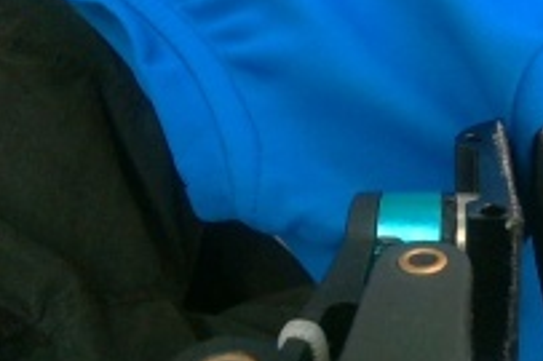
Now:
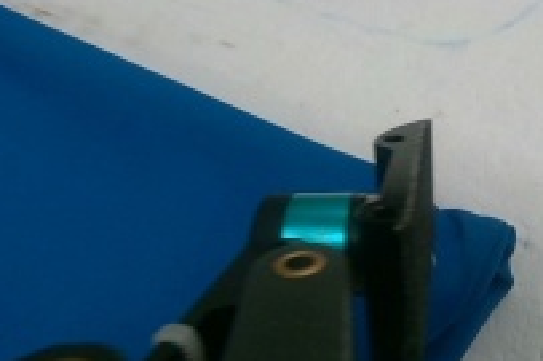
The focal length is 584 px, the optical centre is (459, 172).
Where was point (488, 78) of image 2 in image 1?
out of view
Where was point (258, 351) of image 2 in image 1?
on the gripper
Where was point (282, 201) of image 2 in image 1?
on the gripper
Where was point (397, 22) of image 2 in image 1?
out of view
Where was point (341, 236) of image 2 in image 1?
on the gripper
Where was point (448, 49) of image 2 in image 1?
out of view
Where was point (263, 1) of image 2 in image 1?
out of view
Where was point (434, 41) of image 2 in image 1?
out of view
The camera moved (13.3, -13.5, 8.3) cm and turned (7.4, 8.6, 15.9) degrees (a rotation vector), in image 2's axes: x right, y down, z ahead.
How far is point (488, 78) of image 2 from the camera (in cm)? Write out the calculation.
In image 1: out of view, so can't triangulate
Estimated depth ≈ 17.6 cm
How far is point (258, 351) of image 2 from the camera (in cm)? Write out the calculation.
In image 1: it moves with the camera, so can't triangulate
Estimated depth ≈ 5.8 cm
